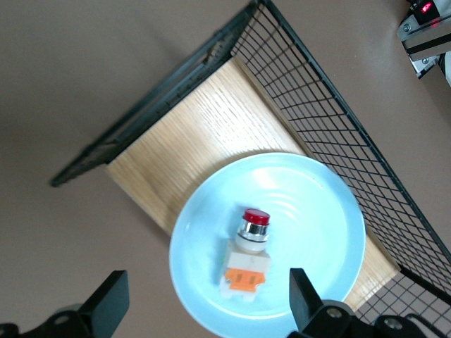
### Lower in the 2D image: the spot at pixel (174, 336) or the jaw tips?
the spot at pixel (174, 336)

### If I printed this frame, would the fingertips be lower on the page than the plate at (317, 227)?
yes

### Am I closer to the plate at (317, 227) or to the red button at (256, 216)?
red button

